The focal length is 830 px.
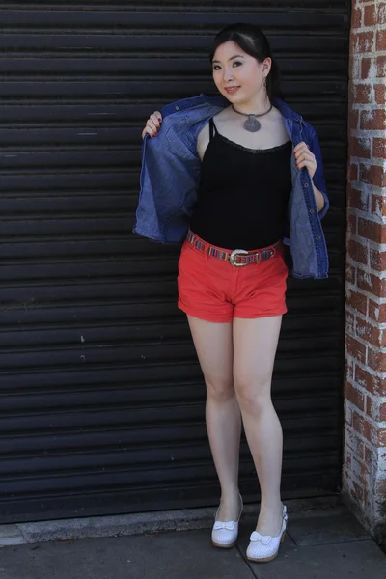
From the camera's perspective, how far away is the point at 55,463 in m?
3.92

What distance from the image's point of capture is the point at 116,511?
399cm

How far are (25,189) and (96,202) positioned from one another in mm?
321

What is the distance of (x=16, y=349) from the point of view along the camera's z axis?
3820mm

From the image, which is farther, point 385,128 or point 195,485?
point 195,485

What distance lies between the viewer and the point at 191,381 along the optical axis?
395 cm

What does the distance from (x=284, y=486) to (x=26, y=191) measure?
1894 millimetres

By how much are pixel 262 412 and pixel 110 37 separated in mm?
1755

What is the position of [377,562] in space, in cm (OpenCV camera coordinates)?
(80, 117, 357)

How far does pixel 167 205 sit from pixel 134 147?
1.37 feet

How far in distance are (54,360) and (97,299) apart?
35 cm

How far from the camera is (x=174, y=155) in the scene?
335 cm

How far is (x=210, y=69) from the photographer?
12.2ft

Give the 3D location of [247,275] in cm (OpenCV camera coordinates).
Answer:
(22, -6, 334)

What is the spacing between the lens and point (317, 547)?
369cm

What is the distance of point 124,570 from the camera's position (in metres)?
3.52

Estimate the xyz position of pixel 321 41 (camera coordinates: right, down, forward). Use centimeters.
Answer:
(58, -112, 375)

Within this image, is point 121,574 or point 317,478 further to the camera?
point 317,478

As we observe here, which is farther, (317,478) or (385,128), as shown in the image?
(317,478)

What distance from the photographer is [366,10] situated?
357 cm

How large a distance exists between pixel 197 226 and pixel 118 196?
515mm
